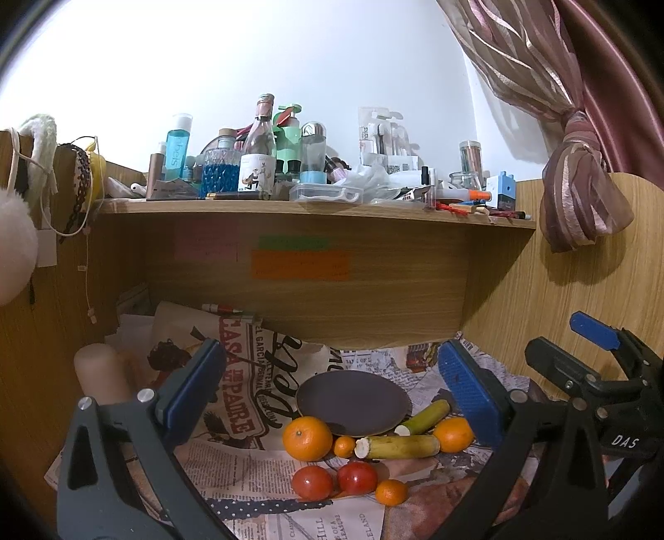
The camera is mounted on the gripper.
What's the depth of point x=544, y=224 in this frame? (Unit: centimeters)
Somewhere near 27.9 cm.
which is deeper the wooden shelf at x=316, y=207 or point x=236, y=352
Probably point x=236, y=352.
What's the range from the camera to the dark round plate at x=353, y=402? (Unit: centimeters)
That's 41.4 cm.
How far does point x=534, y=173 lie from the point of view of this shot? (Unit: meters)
0.390 m.
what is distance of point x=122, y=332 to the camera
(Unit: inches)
Maybe 13.3 in.
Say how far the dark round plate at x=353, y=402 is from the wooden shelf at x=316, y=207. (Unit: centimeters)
33.9 cm or so.
